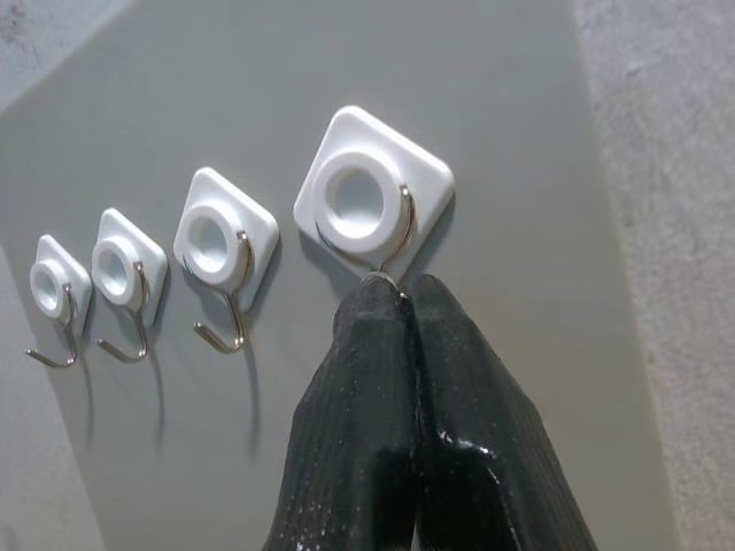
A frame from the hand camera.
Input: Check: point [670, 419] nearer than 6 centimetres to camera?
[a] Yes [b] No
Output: [b]
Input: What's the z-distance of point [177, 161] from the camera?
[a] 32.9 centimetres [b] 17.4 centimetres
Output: [b]
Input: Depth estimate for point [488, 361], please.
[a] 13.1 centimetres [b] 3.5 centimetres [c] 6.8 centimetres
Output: [c]
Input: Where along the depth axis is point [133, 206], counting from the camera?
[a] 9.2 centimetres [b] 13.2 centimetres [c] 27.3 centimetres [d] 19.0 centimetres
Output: [d]
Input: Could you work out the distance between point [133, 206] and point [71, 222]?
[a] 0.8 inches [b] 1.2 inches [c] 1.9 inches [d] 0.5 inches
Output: [c]
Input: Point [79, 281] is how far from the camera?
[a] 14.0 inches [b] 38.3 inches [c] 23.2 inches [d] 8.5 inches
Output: [d]
